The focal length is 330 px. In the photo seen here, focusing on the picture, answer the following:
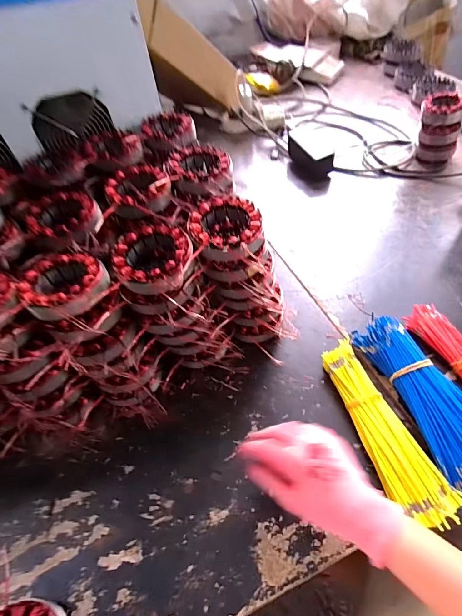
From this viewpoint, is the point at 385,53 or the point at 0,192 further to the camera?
the point at 385,53

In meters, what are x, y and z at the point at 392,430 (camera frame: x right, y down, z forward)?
(0.198, 0.152, 0.371)

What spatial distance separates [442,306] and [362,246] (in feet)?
0.627

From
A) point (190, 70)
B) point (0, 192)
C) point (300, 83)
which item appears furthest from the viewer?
point (300, 83)

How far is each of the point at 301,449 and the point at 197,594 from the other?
0.613ft

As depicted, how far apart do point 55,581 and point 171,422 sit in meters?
0.201

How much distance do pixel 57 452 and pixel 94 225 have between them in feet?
0.969

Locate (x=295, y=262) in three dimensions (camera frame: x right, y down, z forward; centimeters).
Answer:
(12.2, -7.7, 62.0)

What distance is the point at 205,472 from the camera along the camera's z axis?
39.2 centimetres

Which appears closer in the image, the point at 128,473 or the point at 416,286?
the point at 128,473

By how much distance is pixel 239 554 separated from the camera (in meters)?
0.323

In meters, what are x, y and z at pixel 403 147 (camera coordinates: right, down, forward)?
(0.442, -0.393, 0.866)

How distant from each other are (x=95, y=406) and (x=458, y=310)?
22.33 inches

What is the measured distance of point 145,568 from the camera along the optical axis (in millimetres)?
328

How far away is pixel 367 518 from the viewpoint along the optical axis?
0.851ft

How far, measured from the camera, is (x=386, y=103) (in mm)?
1043

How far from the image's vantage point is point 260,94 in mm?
1134

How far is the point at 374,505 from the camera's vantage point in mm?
264

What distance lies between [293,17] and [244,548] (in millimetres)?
1667

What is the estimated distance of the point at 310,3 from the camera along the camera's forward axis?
1257 mm

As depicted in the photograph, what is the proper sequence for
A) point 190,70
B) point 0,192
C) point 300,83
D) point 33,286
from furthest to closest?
point 300,83
point 190,70
point 0,192
point 33,286

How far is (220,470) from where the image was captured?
39.3cm

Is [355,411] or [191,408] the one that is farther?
[191,408]
